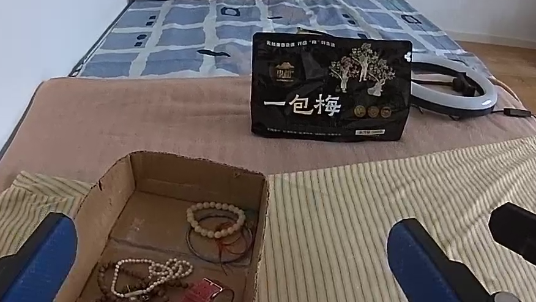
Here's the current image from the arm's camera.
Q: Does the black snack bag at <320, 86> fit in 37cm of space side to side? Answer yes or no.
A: yes
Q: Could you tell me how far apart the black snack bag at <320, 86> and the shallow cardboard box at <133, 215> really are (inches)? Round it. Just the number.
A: 12
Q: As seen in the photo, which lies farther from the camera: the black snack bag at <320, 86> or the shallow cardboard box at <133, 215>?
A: black snack bag
